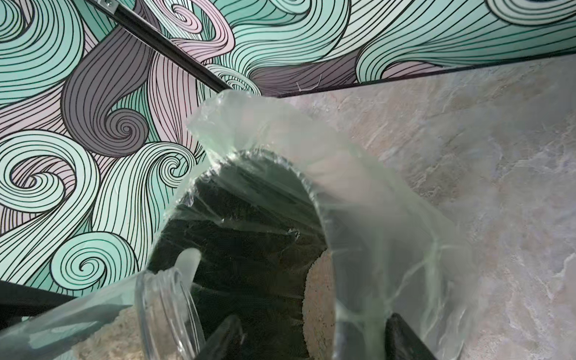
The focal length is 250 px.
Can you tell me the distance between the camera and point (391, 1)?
330 millimetres

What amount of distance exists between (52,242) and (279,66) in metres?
0.623

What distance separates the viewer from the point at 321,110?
0.514m

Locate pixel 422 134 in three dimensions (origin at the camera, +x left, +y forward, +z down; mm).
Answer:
(-196, 347, -62)

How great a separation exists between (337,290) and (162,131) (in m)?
0.719

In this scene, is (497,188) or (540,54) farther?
(540,54)

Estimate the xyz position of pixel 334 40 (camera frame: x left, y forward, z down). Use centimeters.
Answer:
(-8.4, 43.3, -22.6)

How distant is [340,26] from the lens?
404 millimetres

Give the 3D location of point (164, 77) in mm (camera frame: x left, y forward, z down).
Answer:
(318, 681, -248)

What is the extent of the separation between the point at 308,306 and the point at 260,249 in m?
0.102

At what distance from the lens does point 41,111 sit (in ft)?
1.817

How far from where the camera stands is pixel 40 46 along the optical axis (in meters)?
0.540

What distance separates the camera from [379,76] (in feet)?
1.491

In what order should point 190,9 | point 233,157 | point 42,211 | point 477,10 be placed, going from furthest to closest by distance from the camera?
point 42,211, point 190,9, point 477,10, point 233,157

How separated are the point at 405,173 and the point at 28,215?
2.439 ft

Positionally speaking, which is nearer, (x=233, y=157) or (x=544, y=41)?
(x=233, y=157)

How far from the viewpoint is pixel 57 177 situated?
0.581 metres

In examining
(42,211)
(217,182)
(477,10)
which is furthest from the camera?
(42,211)

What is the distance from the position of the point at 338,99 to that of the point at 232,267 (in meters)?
0.361

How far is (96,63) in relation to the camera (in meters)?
0.594

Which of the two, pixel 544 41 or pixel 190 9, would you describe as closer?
pixel 544 41

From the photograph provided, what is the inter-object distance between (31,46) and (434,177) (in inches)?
30.04

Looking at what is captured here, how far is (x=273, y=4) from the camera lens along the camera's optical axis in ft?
1.387
